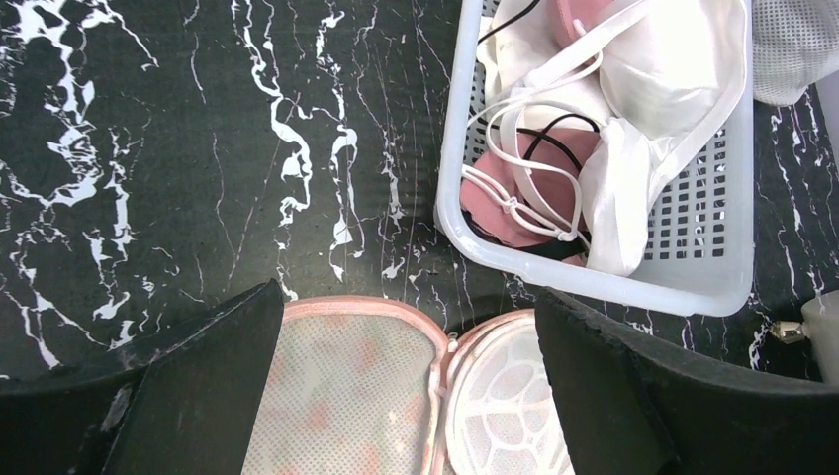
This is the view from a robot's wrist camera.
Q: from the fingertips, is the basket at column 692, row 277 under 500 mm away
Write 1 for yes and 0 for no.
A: 1
